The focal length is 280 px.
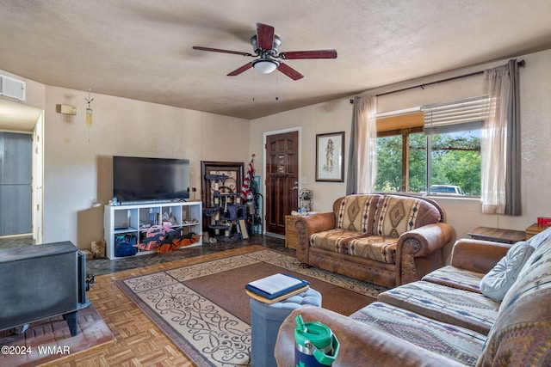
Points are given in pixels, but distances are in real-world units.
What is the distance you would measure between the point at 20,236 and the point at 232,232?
439 cm

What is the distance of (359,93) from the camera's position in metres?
4.29

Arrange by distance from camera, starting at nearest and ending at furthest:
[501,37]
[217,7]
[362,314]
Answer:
[362,314], [217,7], [501,37]

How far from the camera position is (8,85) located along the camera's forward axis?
3.40 metres

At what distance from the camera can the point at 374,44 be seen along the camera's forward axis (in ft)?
8.80

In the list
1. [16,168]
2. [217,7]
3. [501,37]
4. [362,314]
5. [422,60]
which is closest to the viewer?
[362,314]

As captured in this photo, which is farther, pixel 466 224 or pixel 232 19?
pixel 466 224

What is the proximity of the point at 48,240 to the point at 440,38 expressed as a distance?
17.8 ft

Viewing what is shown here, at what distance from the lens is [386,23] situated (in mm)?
2324

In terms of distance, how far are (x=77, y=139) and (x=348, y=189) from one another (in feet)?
13.7

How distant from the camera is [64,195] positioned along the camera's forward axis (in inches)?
163

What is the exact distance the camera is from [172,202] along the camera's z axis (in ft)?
16.0

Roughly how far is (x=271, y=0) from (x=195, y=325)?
257 centimetres

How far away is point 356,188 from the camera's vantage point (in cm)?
421

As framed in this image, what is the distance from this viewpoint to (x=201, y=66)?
3242mm

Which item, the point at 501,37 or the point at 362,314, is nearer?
the point at 362,314

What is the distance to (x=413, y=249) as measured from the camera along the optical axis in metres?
2.67

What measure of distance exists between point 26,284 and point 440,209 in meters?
3.97

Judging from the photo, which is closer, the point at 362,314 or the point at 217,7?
the point at 362,314

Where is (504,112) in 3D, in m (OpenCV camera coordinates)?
(2.41, -0.75, 2.95)

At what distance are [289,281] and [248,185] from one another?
4.11 metres

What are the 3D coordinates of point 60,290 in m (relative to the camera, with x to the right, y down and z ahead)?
(-1.57, 0.79, 2.05)

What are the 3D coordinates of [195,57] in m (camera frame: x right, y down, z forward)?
(-0.84, -1.34, 2.98)
